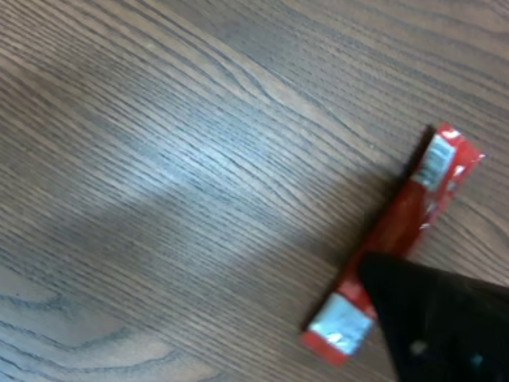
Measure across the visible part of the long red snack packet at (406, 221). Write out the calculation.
Physical span: about 16.3 cm
Edge pixels: (319, 355), (462, 136)
Apparent span = sqrt((462 - 319)^2 + (355 - 136)^2) = 262 px
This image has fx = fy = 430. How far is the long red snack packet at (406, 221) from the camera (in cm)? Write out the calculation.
Depth = focal length * physical span / apparent span = 430 * 16.3 / 262 = 26.8 cm
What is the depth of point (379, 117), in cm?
26.0
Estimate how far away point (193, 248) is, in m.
0.231
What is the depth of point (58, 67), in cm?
21.8
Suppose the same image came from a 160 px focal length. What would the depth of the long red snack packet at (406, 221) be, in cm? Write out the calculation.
Depth = focal length * physical span / apparent span = 160 * 16.3 / 262 = 10.0 cm
